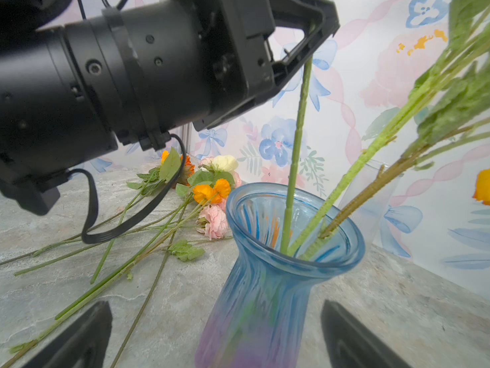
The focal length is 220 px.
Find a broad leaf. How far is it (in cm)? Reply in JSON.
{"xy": [170, 165], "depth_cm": 61.5}
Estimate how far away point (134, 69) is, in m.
0.10
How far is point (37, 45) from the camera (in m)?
0.09
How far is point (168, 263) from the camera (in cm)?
40.4
